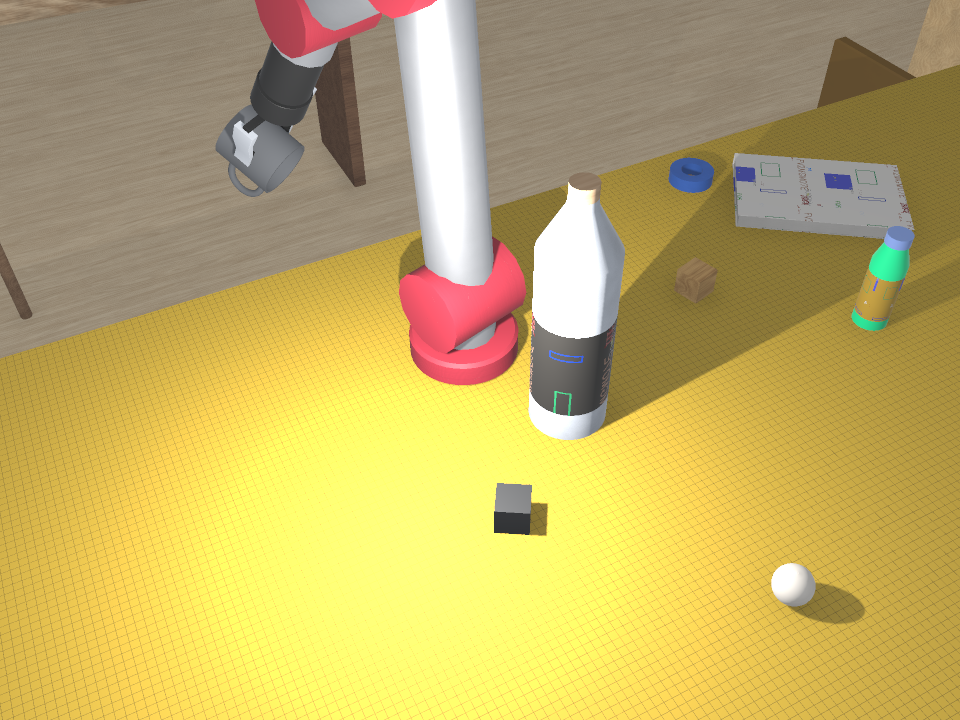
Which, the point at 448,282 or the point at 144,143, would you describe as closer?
the point at 448,282

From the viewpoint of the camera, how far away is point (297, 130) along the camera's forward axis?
2.947m

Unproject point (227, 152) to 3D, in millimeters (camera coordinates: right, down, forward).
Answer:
(-343, -282, 1292)

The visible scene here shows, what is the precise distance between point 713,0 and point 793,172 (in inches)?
97.32

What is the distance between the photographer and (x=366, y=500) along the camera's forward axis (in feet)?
3.285

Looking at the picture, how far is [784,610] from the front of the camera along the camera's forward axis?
903 mm

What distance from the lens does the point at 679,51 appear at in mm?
3292

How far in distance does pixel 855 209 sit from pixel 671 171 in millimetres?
262

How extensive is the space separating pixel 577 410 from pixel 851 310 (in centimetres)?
42.6

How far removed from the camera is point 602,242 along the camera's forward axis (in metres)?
0.891

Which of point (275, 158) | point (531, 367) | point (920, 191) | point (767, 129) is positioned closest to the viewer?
point (531, 367)

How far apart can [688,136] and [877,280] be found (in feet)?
6.130

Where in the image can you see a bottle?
(883, 280)

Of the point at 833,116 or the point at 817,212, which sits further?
the point at 833,116

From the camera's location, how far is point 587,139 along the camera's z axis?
9.487ft

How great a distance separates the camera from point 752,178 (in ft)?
4.547

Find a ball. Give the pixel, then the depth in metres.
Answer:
(793, 584), 0.882 metres

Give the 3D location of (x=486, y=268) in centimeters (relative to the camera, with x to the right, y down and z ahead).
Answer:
(0.7, -10.1, 105.2)

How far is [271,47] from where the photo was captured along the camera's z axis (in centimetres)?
114.6
